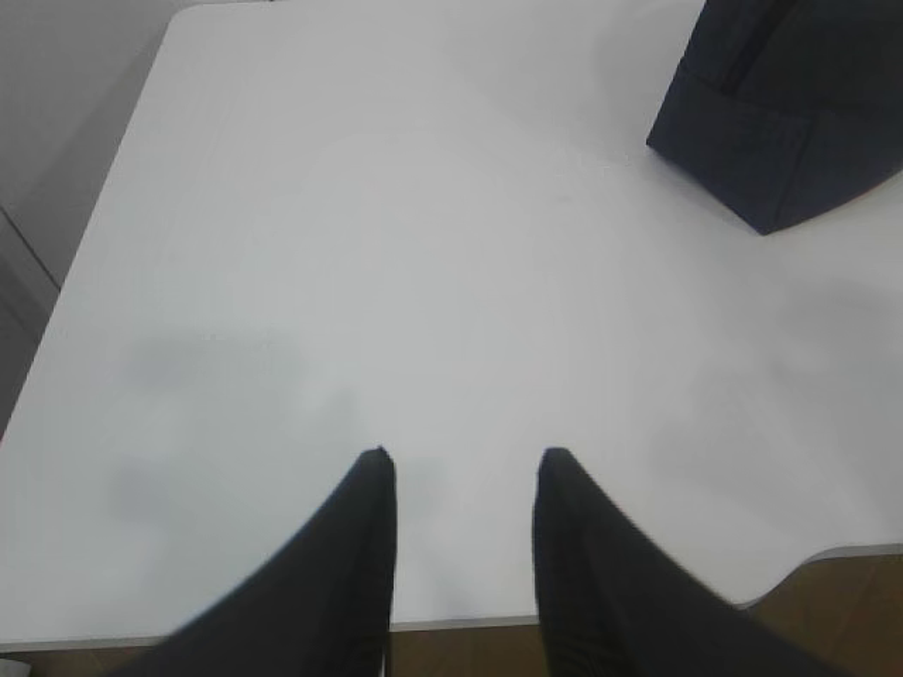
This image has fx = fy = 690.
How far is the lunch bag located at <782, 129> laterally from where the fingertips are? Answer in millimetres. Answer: Right 201 mm
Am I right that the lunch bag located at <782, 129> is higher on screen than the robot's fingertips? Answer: Yes
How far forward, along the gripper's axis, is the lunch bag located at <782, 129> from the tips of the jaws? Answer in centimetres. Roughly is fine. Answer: Approximately 35 cm
